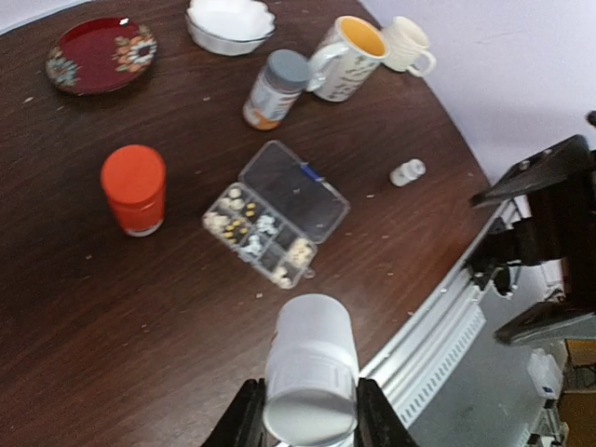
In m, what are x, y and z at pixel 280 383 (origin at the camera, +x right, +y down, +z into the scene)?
(-0.007, 0.043, 0.082)

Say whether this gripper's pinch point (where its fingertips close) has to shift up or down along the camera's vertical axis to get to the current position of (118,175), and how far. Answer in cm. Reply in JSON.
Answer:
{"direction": "up", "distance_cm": 9.8}

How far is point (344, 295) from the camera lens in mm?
395

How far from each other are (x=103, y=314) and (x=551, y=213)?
397 millimetres

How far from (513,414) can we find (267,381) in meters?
0.695

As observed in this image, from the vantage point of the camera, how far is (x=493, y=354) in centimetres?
49.7

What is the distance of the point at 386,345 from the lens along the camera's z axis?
40.3 cm

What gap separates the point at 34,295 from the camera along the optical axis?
0.237 metres

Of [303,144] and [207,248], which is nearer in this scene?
[207,248]

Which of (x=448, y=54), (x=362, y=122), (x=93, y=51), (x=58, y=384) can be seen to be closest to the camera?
(x=58, y=384)

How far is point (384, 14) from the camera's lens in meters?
0.677

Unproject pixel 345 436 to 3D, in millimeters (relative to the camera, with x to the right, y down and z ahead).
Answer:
(12, 61, 80)

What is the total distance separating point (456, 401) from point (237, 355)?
37.3 cm

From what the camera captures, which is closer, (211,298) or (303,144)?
(211,298)

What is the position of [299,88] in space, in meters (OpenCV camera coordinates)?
(-0.008, -0.166, 0.335)

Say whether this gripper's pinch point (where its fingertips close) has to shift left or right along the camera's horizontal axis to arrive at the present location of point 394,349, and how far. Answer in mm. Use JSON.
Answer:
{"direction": "right", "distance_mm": 121}

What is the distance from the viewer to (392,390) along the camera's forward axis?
1.267 feet

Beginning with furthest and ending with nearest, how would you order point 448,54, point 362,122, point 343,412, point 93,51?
point 448,54
point 362,122
point 93,51
point 343,412

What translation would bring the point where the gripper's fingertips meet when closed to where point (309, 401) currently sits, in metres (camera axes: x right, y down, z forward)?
(0.000, -0.006, -0.014)

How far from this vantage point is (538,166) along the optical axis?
0.135 meters

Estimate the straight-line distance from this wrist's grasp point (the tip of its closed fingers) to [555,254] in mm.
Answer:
184

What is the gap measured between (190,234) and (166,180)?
0.233 ft

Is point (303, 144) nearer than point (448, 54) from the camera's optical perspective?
Yes

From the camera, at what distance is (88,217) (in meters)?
0.284

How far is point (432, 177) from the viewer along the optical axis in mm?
542

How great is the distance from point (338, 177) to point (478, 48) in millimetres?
499

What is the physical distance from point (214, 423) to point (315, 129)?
0.409 metres
